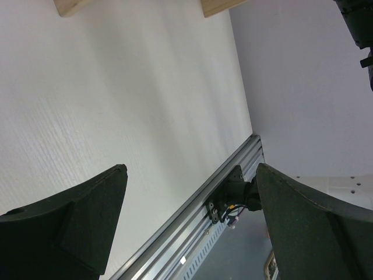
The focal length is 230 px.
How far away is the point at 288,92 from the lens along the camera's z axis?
735 mm

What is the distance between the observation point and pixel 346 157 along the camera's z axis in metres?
0.721

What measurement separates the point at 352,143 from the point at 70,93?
0.776 metres

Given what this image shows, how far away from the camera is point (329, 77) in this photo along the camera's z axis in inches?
25.92

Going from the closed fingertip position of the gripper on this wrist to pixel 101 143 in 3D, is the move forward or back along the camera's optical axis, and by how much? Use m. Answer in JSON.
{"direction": "forward", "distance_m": 0.191}

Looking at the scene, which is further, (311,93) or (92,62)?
(311,93)

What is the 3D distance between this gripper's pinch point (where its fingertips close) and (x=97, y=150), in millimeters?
230

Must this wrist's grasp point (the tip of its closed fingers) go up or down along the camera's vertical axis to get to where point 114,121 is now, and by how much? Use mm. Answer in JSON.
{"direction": "up", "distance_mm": 49}

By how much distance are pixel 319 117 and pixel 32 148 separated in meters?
0.753

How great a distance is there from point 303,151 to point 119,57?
68.5 centimetres

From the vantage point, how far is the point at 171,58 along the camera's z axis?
18.58 inches

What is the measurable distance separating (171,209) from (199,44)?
389 millimetres

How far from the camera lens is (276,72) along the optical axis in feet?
2.397

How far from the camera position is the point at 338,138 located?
28.06 inches

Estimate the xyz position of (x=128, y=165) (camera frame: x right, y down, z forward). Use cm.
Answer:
(-10.1, 4.0, 37.8)

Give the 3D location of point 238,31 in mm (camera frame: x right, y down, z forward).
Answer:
(159, -356, 738)

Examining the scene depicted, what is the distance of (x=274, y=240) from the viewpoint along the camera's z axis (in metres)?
0.117

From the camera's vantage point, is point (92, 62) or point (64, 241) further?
point (92, 62)

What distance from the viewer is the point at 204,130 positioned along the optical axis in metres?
0.563

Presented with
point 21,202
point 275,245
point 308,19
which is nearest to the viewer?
point 275,245

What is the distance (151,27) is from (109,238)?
407 millimetres

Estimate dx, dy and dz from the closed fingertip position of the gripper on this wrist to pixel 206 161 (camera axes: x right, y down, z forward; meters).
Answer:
(0.040, 0.032, 0.415)

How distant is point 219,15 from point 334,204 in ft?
2.216

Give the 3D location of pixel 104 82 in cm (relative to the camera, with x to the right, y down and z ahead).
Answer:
(-13.0, -8.8, 34.7)

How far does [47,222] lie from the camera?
0.070m

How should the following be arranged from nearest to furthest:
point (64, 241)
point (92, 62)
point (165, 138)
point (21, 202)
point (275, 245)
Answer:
point (64, 241)
point (275, 245)
point (21, 202)
point (92, 62)
point (165, 138)
